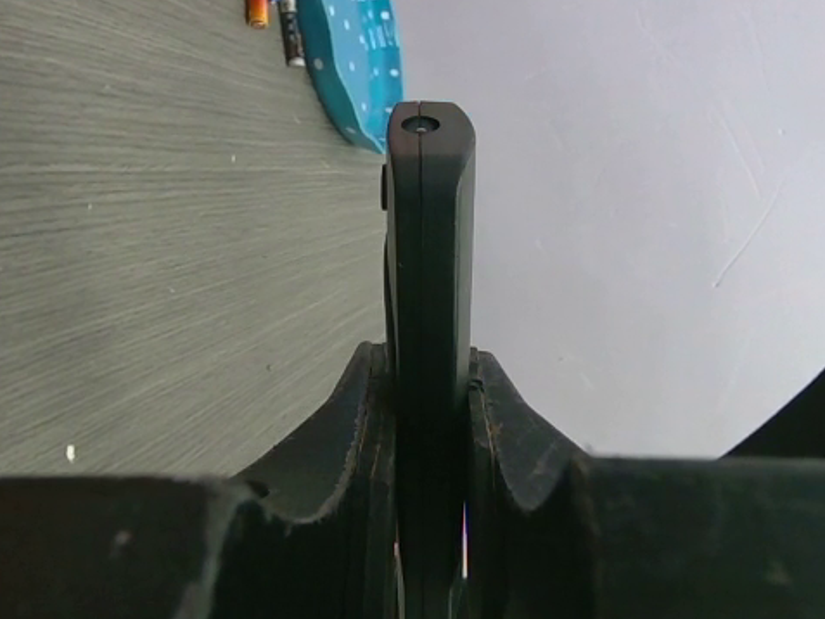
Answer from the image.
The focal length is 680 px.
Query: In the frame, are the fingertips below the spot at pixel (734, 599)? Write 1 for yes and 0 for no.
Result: 0
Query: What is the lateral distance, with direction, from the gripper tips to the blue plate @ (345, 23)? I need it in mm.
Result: left by 71 millimeters
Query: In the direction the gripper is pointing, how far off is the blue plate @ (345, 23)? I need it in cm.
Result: 40.5 centimeters
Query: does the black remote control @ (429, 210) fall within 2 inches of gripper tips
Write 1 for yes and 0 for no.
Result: 0
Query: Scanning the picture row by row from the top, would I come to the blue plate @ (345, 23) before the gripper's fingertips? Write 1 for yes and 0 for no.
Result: 1
